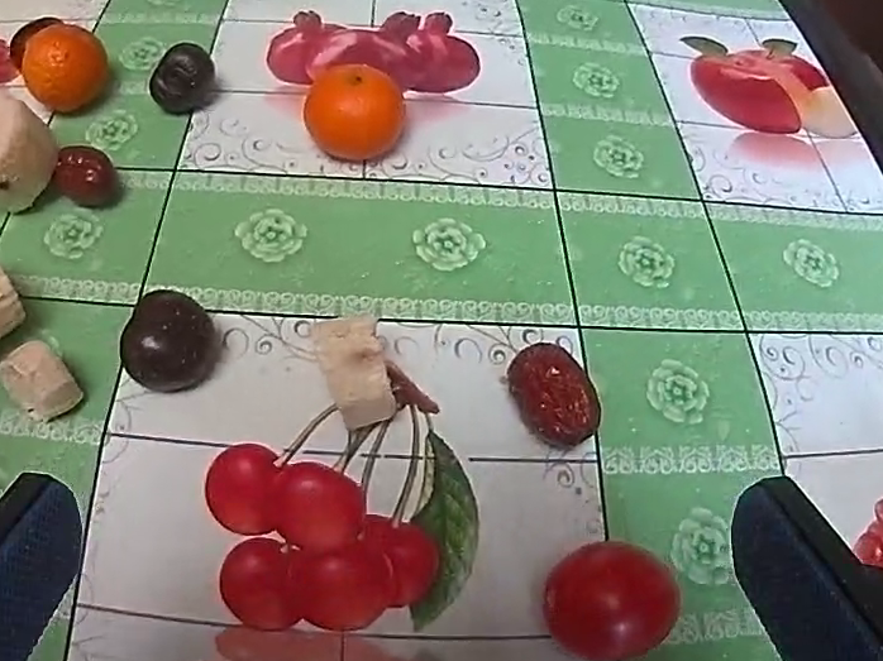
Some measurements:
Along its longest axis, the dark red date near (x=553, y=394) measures 30 millimetres.
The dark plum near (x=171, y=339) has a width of 28 millimetres.
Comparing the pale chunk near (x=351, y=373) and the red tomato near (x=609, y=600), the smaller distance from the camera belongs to the red tomato.
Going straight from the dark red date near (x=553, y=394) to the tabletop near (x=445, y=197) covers 92 millimetres.
